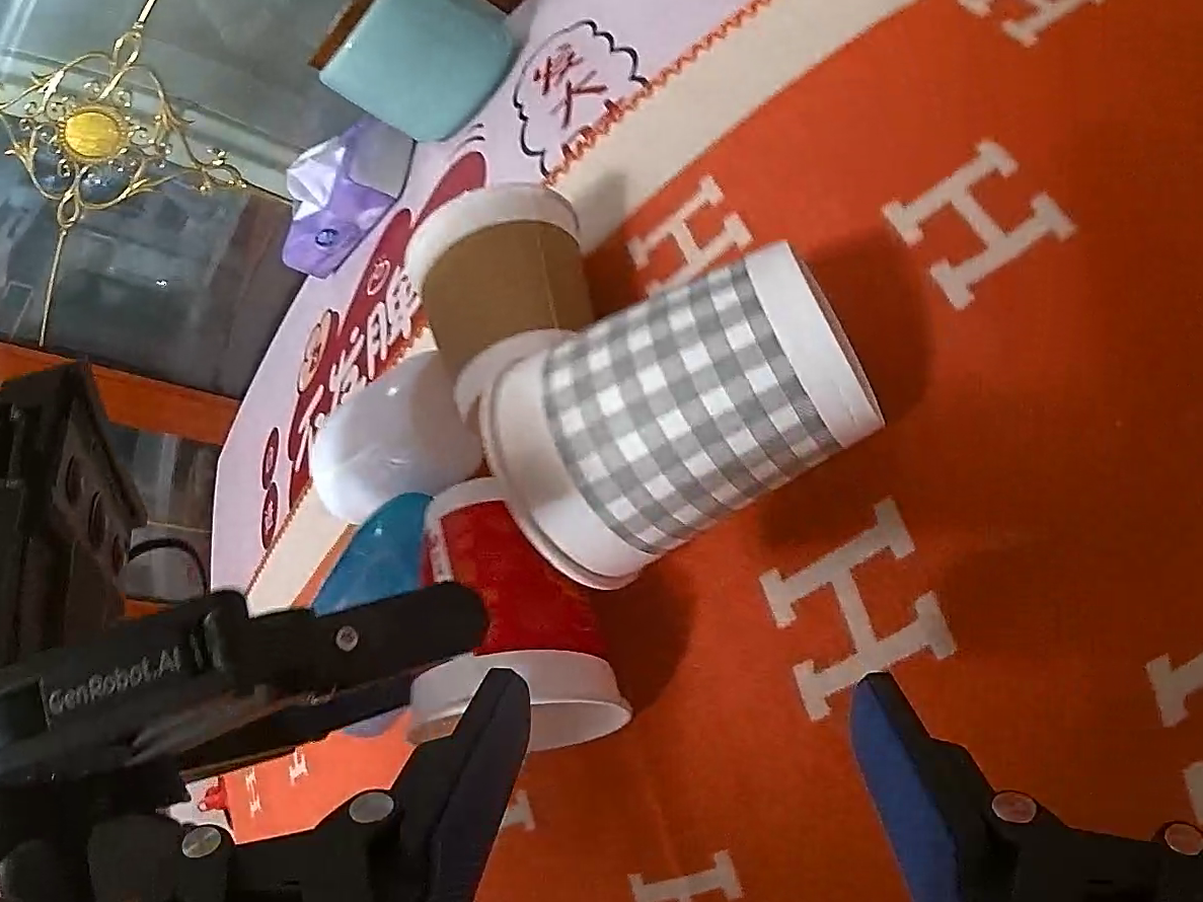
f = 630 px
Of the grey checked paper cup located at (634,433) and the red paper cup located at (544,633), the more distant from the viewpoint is the red paper cup.
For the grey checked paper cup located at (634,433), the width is 5.9 cm.
